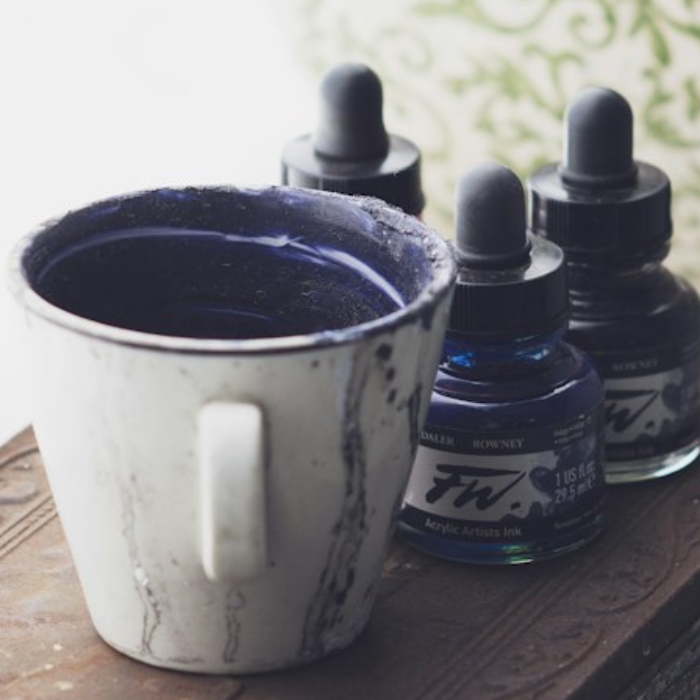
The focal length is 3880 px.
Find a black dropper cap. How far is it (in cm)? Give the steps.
Pixel: (502, 263)
Edges: (482, 166), (519, 335)
Size in pixels = sqrt((519 - 482)^2 + (335 - 166)^2) = 173 px
True size: about 3.6 cm
Distance from the camera = focal length * true size / size in pixels = 3880 * 3.6 / 173 = 80.7 cm
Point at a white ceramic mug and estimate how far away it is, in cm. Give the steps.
Pixel: (233, 413)
Edges: (214, 671), (247, 192)
Size in pixels = sqrt((247 - 214)^2 + (671 - 192)^2) = 480 px
True size: about 9.5 cm
Distance from the camera = focal length * true size / size in pixels = 3880 * 9.5 / 480 = 76.8 cm
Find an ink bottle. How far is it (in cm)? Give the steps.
Pixel: (507, 400)
Edges: (507, 166), (507, 560)
Size in pixels = 560 - 166 = 394 px
True size: about 8.3 cm
Distance from the camera = focal length * true size / size in pixels = 3880 * 8.3 / 394 = 81.7 cm
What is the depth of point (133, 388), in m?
0.744
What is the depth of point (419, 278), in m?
0.773
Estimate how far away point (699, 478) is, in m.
0.871
